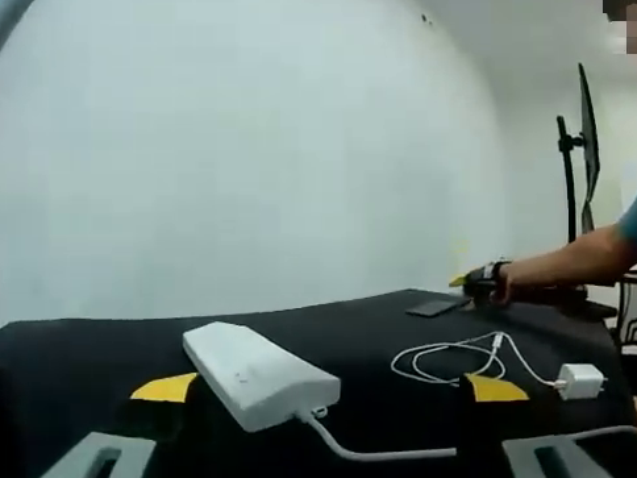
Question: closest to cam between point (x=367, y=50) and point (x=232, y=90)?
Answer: point (x=232, y=90)

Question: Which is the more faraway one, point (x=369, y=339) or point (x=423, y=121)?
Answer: point (x=423, y=121)

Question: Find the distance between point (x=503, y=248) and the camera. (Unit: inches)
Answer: 68.6 inches

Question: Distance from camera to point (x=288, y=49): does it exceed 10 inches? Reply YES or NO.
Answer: YES

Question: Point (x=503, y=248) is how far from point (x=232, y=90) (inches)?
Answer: 78.9 inches

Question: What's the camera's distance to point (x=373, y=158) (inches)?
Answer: 33.5 inches

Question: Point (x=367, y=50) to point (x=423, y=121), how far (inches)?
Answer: 15.2 inches

